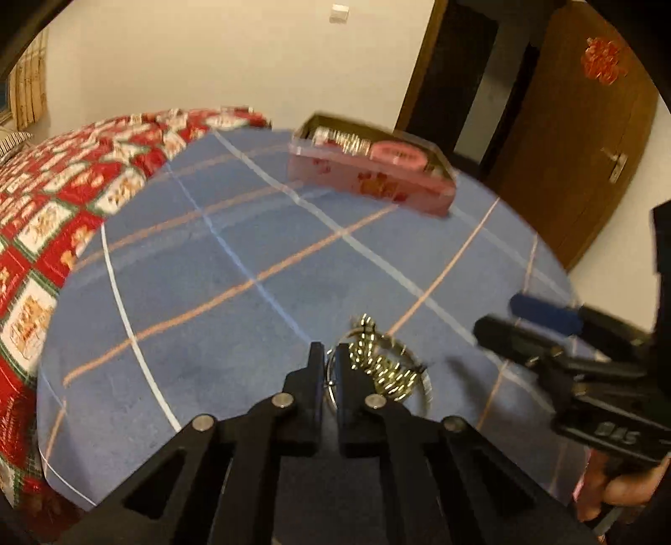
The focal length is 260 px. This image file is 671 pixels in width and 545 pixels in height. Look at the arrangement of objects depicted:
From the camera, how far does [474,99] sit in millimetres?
1996

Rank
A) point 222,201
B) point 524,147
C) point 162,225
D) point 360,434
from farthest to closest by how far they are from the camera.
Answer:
point 524,147 → point 222,201 → point 162,225 → point 360,434

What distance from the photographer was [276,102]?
111.9cm

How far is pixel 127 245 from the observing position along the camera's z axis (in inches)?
6.08

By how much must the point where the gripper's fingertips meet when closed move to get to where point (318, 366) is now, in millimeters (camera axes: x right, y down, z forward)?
(-4, -2, -28)

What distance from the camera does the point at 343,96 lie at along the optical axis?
1081 mm

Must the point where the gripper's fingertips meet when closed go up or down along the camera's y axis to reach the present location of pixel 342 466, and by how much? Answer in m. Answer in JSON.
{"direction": "down", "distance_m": 0.053}

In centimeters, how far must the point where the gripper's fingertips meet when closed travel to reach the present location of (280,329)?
3.6

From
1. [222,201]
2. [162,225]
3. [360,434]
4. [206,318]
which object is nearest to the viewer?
[360,434]

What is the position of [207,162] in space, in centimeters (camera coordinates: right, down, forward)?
(-14.4, -14.8, 25.6)

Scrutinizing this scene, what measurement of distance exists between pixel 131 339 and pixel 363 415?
0.432ft

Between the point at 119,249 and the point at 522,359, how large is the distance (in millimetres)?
263

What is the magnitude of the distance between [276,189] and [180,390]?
0.686ft

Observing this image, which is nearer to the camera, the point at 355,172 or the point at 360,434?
the point at 360,434

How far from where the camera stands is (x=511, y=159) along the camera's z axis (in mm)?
1210

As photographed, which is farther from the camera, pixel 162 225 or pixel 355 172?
pixel 355 172

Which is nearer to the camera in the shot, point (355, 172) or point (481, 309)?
point (481, 309)

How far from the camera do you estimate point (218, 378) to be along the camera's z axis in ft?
0.392

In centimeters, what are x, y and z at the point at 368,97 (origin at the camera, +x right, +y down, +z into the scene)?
(21.0, -98.8, 107.5)

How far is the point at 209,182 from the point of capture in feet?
0.758

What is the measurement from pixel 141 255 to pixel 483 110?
3.416m

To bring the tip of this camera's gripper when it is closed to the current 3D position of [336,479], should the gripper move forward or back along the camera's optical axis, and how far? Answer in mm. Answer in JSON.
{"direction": "back", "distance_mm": 33}

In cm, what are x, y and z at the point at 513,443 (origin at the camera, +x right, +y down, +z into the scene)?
(12.8, 10.8, 11.7)

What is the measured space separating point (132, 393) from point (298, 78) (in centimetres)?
146.2

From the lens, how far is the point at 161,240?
0.169 meters

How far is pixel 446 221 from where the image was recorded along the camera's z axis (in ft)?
0.917

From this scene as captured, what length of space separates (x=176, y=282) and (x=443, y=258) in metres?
0.227
